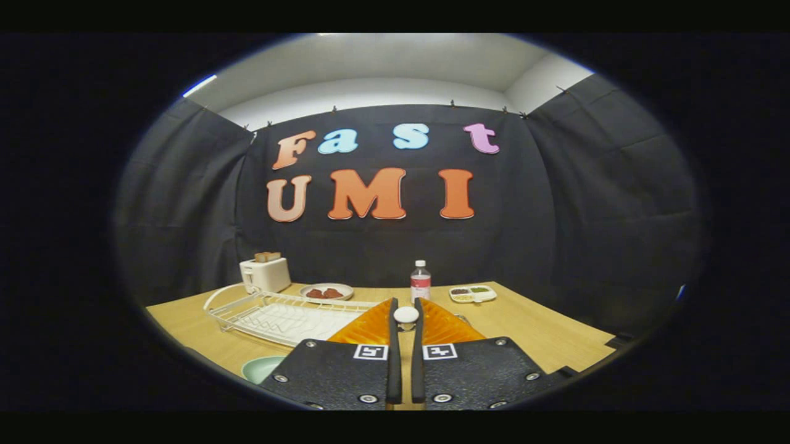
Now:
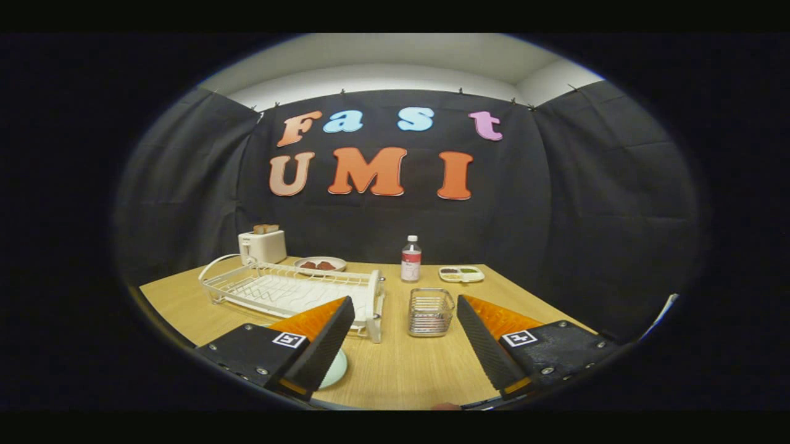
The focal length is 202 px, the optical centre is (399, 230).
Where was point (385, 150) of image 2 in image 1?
[383, 171]
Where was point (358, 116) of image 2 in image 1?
[352, 136]
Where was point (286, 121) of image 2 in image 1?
[280, 141]
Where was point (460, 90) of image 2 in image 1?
[452, 102]
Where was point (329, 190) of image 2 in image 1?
[330, 215]
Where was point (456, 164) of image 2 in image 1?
[456, 182]
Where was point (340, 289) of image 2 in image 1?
[351, 318]
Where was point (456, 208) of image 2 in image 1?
[460, 227]
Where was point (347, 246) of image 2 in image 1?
[352, 272]
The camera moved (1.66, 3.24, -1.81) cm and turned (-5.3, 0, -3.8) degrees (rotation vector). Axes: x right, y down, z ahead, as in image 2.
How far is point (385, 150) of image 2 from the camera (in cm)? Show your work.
Same point in image 1: (383, 171)
Lens distortion: too large to triangulate
Estimated depth ≈ 82.5 cm
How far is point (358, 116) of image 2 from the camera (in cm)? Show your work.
Same point in image 1: (352, 136)
Lens distortion: too large to triangulate
Estimated depth ≈ 81.5 cm
